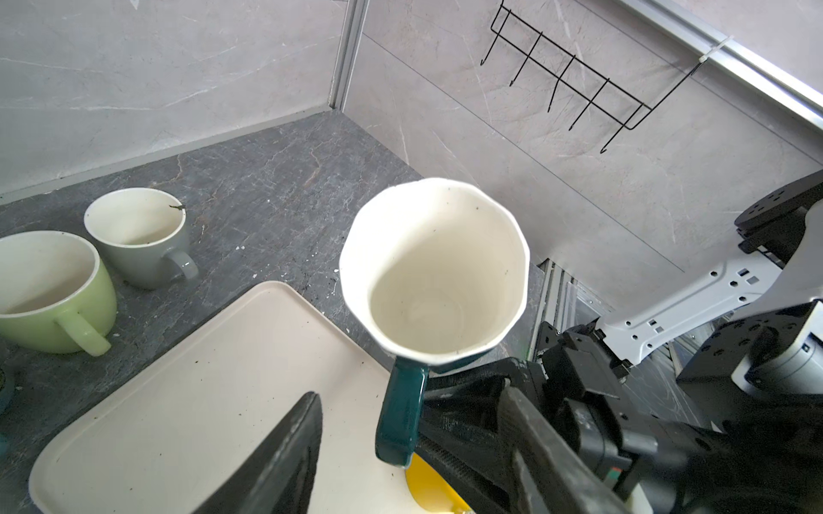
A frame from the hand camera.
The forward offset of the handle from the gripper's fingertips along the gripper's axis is 1.3cm.
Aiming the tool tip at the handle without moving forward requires 0.3cm left and 2.1cm down.
